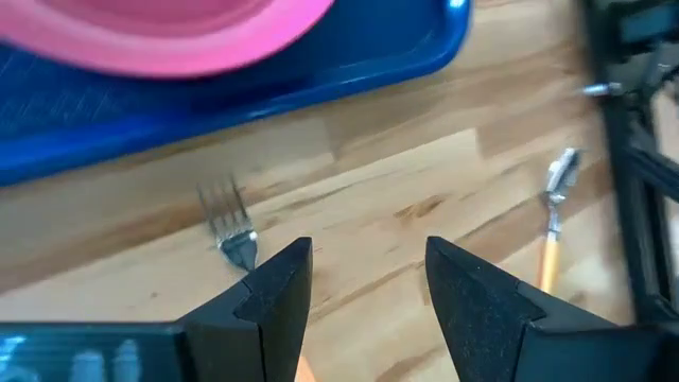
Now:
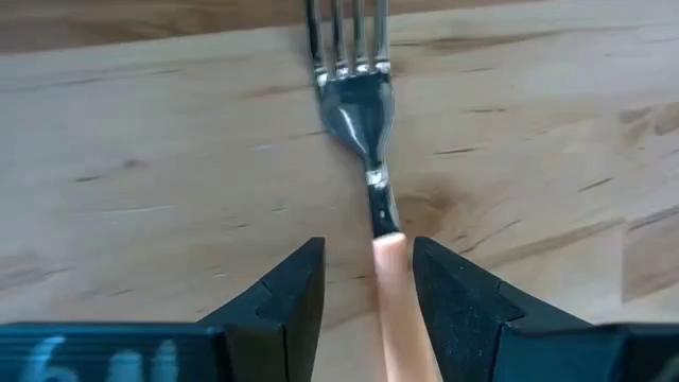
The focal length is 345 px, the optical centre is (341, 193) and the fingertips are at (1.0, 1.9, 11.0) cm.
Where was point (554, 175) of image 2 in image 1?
[367, 251]
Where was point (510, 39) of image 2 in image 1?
[327, 195]
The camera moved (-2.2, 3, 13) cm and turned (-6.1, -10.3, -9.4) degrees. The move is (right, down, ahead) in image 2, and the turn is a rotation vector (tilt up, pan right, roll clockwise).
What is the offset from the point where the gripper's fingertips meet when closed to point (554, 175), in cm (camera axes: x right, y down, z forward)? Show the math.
Match in image 1: (367, 251)
Lens distortion: small
Corrected for the turn = (367, 251) rotated by (6.1, 10.3, 9.4) degrees = (423, 224)
Disparity in x = 423 - 554 = -131 px
Pixels from centre = 423 - 341 = 82 px
Depth = (focal length * move right - pixels from centre * move ahead) / disparity = (345 * (-2.2) - 82 * 13) / (-131) = (-759 - 1066) / (-131) = -1825 / (-131) = 13.9 cm
Right of the camera = (x - centre x) * depth / focal length = (554 - 341) * 13.9 / 345 = 8.6 cm
Down from the camera = (y - centre y) * depth / focal length = (175 - 193) * 13.9 / 345 = -0.7 cm
From the fingertips = (right, down, depth) - fingertips = (8.6, -0.7, 13.9) - (1.0, 1.9, 11.0) = (7.6, -2.6, 2.9) cm
Between the fingers? no
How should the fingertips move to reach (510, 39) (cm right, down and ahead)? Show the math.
Match in image 1: (327, 195)
Lens distortion: small
Corrected for the turn = (327, 195) rotated by (6.1, 10.3, 9.4) degrees = (392, 161)
Disparity in y = 161 - 39 = 122 px
Pixels from centre = 161 - 193 = -32 px
Depth = (focal length * move down - pixels from centre * move ahead) / disparity = (345 * 3 - (-32) * 13) / 122 = (1035 - (-416)) / 122 = 1451 / 122 = 11.9 cm
Right of the camera = (x - centre x) * depth / focal length = (510 - 341) * 11.9 / 345 = 5.8 cm
Down from the camera = (y - centre y) * depth / focal length = (39 - 193) * 11.9 / 345 = -5.3 cm
From the fingertips = (right, down, depth) - fingertips = (5.8, -5.3, 11.9) - (1.0, 1.9, 11.0) = (4.8, -7.2, 0.9) cm
Between the fingers? no
